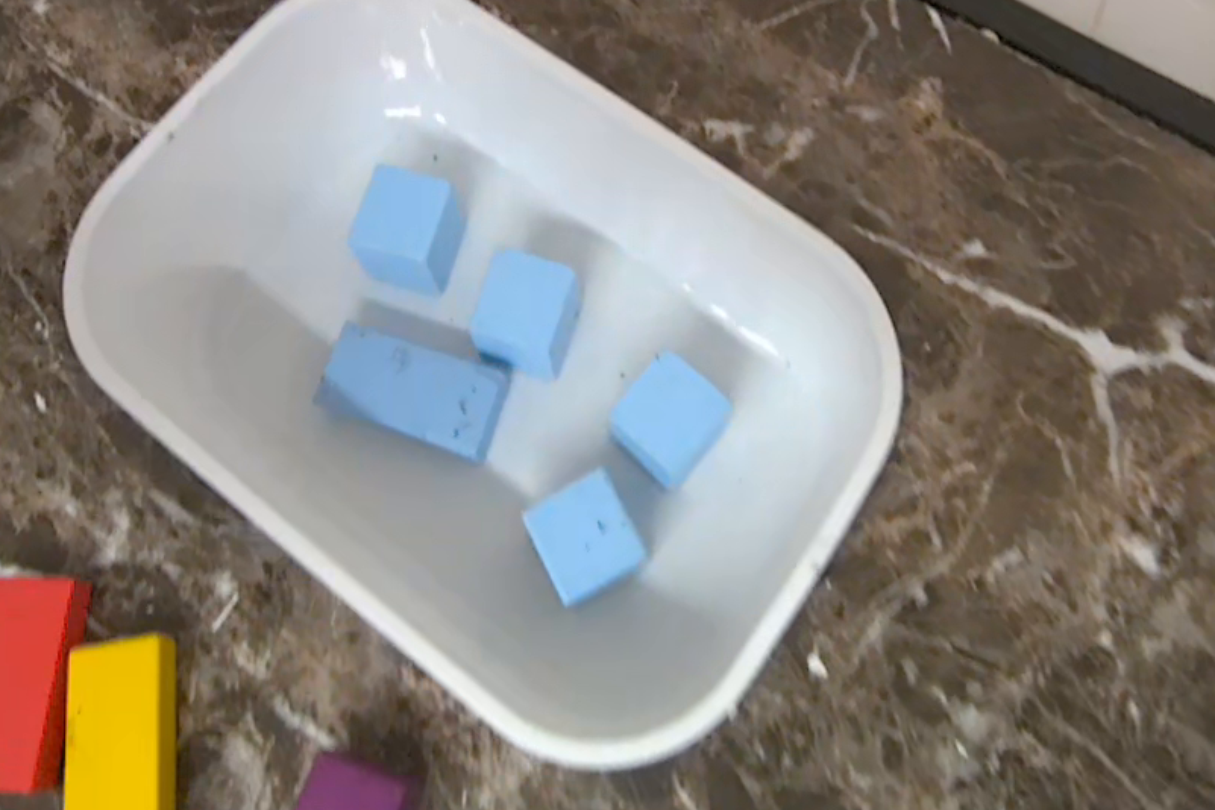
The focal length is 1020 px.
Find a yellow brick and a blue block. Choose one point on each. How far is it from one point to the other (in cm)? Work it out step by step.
Yellow brick: pixel (126, 696), depth ≈ 32.0 cm
Blue block: pixel (430, 393), depth ≈ 35.1 cm
Difference in the image plane ≈ 12.4 cm
Depth difference = 35.1 − 32.0 = 3.1 cm
Straight-line distance = √(difference in the image plane² + depth difference²) = √(12.4² + 3.1²) = 12.8 cm
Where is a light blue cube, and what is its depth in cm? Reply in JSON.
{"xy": [408, 222], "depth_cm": 35.8}
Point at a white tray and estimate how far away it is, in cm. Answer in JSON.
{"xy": [217, 285], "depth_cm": 38.1}
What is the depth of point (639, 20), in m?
0.425
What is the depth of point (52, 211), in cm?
39.8
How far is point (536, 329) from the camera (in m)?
0.344
